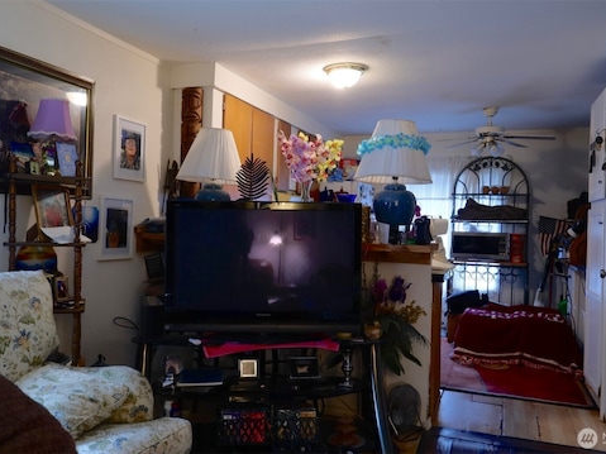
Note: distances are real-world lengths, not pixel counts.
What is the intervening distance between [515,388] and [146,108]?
3158 millimetres

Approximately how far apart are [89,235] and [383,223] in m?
1.60

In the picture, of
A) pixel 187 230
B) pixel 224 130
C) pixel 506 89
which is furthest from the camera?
pixel 506 89

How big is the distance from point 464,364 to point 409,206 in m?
2.09

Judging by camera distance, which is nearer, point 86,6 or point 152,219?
point 86,6

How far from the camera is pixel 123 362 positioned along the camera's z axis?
303 cm

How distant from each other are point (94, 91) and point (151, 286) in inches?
47.5

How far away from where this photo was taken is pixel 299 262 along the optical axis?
246cm

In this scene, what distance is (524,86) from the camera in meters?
4.03

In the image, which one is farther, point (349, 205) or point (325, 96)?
point (325, 96)

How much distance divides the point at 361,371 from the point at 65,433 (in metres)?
2.22

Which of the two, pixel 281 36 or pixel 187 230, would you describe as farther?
pixel 281 36

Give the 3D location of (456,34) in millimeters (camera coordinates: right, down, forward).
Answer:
(832, -1050, 2871)

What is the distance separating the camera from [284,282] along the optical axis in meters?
2.46

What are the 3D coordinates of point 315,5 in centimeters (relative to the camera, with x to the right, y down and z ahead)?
(6, -106, 248)

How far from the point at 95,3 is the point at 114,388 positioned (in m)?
1.80

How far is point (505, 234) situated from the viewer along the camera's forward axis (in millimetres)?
5752

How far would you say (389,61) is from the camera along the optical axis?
3340 millimetres

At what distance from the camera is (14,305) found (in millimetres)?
1847

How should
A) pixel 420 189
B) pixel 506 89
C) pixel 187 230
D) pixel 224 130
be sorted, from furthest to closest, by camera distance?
pixel 420 189, pixel 506 89, pixel 224 130, pixel 187 230

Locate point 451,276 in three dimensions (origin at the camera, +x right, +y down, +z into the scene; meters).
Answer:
(1.70, 0.57, 6.07)

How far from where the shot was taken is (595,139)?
11.3 feet

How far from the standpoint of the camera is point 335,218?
2.48 meters
